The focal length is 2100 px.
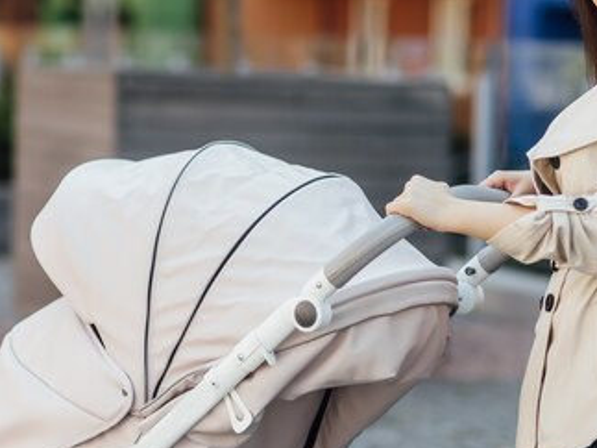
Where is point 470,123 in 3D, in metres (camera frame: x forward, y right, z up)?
(14.22, 1.17, 0.68)

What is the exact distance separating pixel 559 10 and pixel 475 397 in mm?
17354

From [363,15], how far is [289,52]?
12.2 meters

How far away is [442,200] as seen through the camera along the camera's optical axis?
357 centimetres

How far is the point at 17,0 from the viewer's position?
44925 millimetres

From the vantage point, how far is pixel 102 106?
10.3m

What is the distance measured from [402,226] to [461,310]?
0.53 metres

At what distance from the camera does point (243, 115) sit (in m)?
10.2

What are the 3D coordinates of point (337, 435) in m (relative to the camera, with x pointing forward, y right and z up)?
(4.08, 0.08, -0.41)

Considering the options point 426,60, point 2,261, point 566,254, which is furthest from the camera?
point 426,60

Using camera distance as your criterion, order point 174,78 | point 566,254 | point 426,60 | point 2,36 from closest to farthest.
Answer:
point 566,254, point 174,78, point 2,36, point 426,60

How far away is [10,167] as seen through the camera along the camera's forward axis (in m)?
18.1

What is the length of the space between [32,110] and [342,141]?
1964mm

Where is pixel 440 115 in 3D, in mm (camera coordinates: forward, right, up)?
(10726, 729, 554)

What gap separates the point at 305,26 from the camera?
4013 centimetres

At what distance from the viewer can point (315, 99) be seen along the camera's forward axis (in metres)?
10.4

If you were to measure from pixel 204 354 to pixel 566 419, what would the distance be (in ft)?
2.26

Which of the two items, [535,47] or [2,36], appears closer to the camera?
[535,47]

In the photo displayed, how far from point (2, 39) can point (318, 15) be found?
18.4 metres

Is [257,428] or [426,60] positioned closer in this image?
[257,428]

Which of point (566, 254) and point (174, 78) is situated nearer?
point (566, 254)

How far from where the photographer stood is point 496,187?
4.10 metres

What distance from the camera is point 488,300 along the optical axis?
43.9 feet
